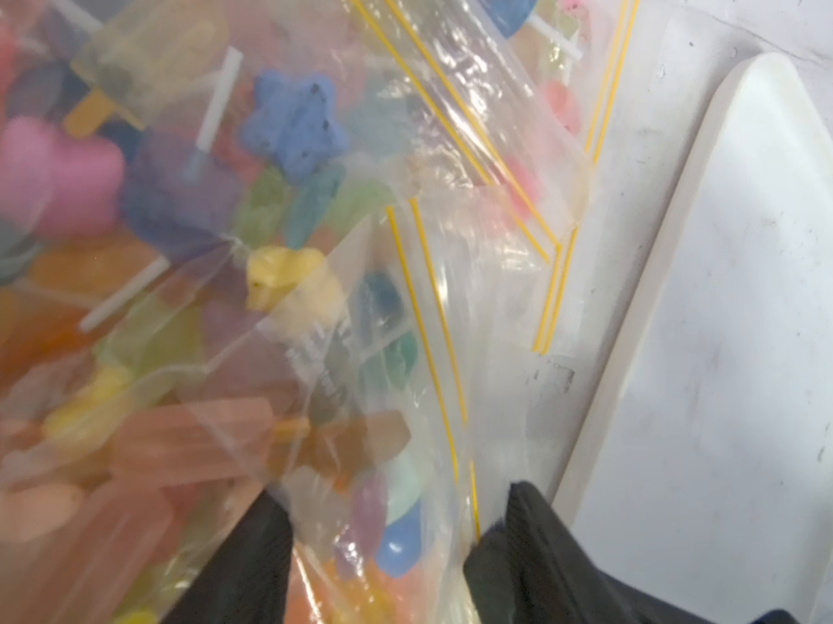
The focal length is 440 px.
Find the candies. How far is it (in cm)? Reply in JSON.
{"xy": [294, 128], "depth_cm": 9.5}
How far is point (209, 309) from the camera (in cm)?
9.3
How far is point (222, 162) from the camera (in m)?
0.091
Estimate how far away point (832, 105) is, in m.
0.250
